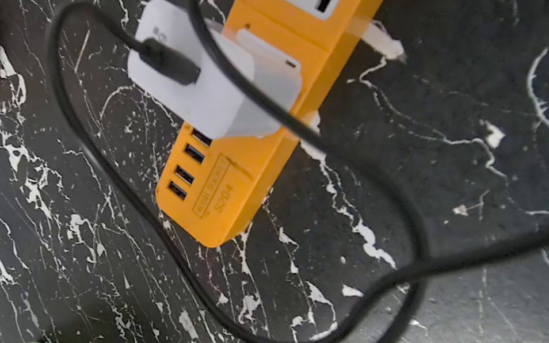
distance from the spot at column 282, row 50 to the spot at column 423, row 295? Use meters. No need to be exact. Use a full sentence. The spot at column 423, row 295 lies at a distance from the spot at column 282, row 50 of about 0.13 meters.
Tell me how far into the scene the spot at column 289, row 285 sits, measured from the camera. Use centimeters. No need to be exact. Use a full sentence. Relative to the camera, the spot at column 289, row 285 sits at a depth of 22 centimeters.
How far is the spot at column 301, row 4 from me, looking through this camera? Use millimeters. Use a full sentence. From the lens, the spot at column 301, row 4 is about 178 millimeters away.
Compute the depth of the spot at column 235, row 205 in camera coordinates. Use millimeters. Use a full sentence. The range from the camera to the spot at column 235, row 205 is 197 millimeters.
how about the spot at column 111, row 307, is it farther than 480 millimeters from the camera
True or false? false
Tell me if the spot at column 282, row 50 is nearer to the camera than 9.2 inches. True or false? true
